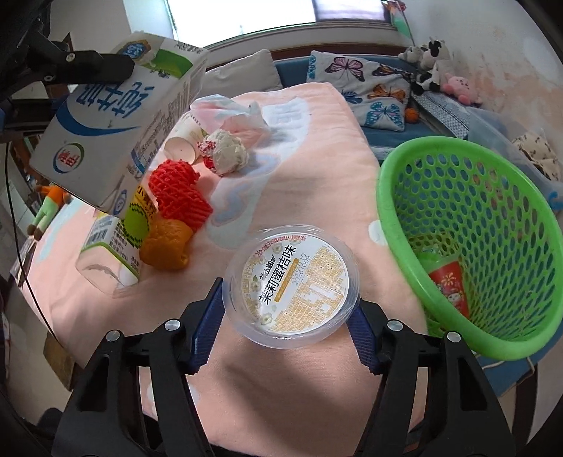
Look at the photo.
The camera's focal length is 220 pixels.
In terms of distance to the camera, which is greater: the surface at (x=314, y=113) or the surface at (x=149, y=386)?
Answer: The surface at (x=314, y=113)
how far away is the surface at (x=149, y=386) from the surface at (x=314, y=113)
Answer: 0.421 metres
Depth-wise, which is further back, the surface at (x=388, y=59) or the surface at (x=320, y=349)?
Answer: The surface at (x=388, y=59)
